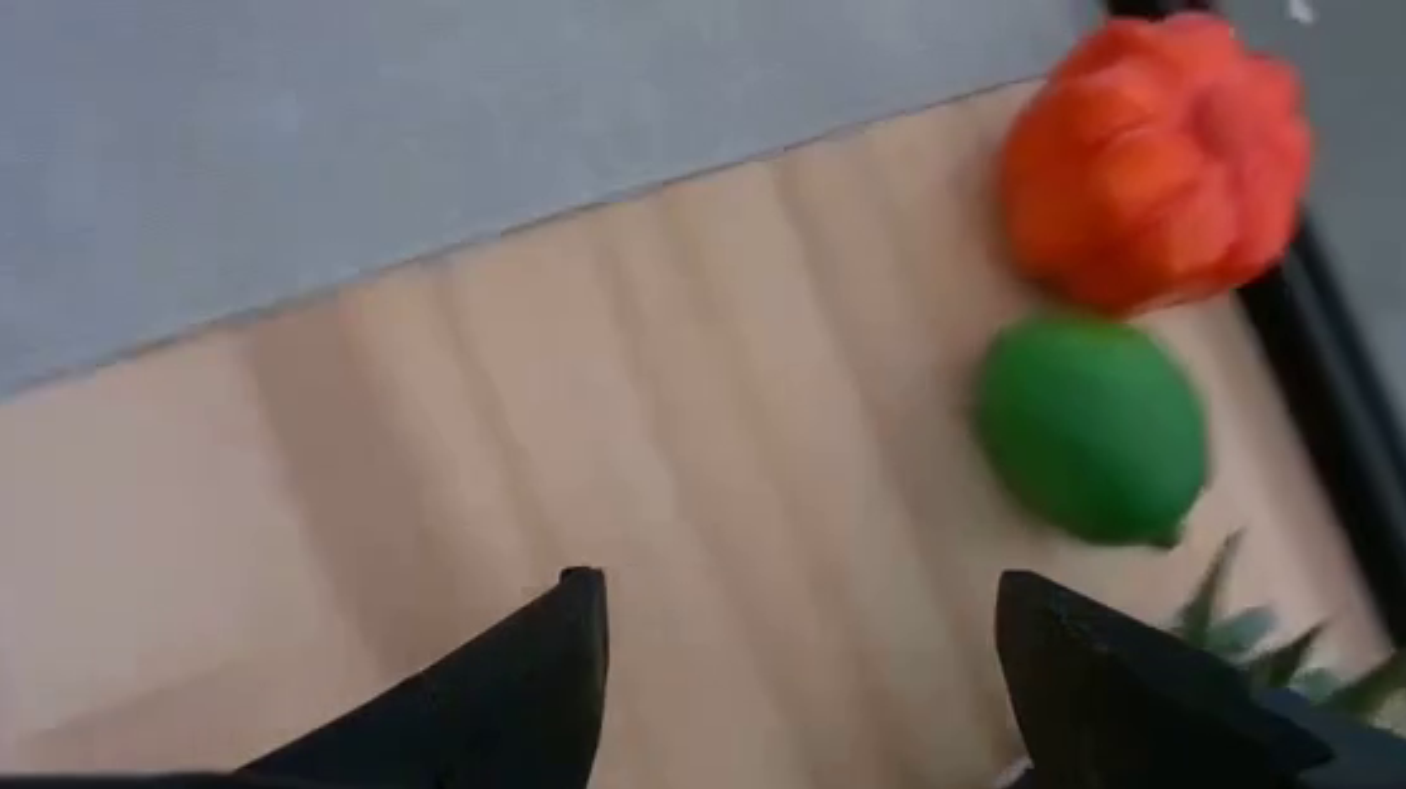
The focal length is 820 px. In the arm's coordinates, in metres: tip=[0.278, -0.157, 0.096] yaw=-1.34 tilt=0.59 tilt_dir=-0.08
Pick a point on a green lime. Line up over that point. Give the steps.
Green lime: at (1088, 408)
Going straight down, the gripper lands at: (697, 612)
Offset right in the picture ≈ 0.087 m
Offset up in the picture ≈ 0.048 m
Picture right, in the arm's axes = (cos(yaw), sin(yaw)) = (cos(-1.34), sin(-1.34)) = (0.229, -0.973)
Picture up, in the arm's axes = (-sin(yaw), cos(yaw)) = (0.973, 0.229)
Move = offset right × picture right + offset up × picture up = 0.087 × (0.229, -0.973) + 0.048 × (0.973, 0.229) = (0.067, -0.074) m
Goal = tip + move = (0.278, -0.157) + (0.067, -0.074) = (0.345, -0.231) m
Distance to move = √(0.067² + (-0.074)²) = 0.100 m
Lined up already (within 0.02 m)? 0.100 ≥ 0.02, so no
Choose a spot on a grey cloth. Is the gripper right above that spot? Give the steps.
Grey cloth: at (206, 152)
Going straight down, the gripper lands at: (697, 612)
Offset right in the picture ≈ -0.124 m
Offset up in the picture ≈ 0.108 m
Picture right, in the arm's axes = (cos(yaw), sin(yaw)) = (cos(-1.34), sin(-1.34)) = (0.229, -0.973)
Picture up, in the arm's axes = (-sin(yaw), cos(yaw)) = (0.973, 0.229)
Move = offset right × picture right + offset up × picture up = -0.124 × (0.229, -0.973) + 0.108 × (0.973, 0.229) = (0.077, 0.145) m
Goal = tip + move = (0.278, -0.157) + (0.077, 0.145) = (0.355, -0.012) m
Distance to move = √(0.077² + 0.145²) = 0.164 m
Lined up (within 0.02 m)? 0.164 ≥ 0.02, so no
